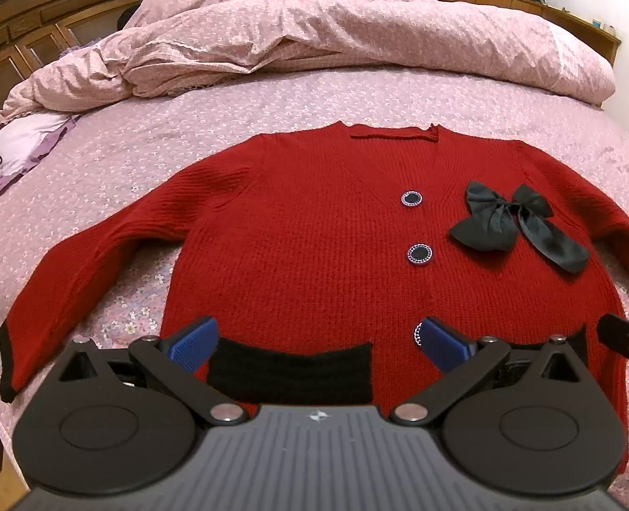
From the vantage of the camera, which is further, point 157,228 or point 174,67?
point 174,67

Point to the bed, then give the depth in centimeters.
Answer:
(237, 109), 49.5 centimeters

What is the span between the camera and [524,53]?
0.517m

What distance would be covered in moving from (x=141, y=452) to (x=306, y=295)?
7.81 inches

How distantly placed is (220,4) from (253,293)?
2.335 ft

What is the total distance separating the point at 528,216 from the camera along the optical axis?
0.899 ft

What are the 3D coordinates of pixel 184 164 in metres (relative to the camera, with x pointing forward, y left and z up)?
(0.381, 0.175, 0.120)

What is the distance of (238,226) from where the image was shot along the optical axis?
28.8cm

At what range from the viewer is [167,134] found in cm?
45.1

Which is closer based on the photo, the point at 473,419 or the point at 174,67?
the point at 473,419

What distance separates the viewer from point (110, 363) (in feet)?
0.257

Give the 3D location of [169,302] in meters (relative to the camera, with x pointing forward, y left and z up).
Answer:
(0.234, 0.118, -0.039)

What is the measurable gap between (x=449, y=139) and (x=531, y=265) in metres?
0.217

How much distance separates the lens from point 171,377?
0.236ft

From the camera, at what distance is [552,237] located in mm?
255

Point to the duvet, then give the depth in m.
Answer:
(320, 34), 0.530 m

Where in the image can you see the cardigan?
[320,243]

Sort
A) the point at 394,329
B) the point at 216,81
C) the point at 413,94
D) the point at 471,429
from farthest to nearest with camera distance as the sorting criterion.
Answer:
1. the point at 216,81
2. the point at 413,94
3. the point at 394,329
4. the point at 471,429

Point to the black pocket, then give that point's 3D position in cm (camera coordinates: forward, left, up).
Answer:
(291, 373), at (20.8, 1.6, -8.2)

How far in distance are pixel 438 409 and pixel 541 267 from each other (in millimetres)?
259

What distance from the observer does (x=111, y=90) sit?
582 mm
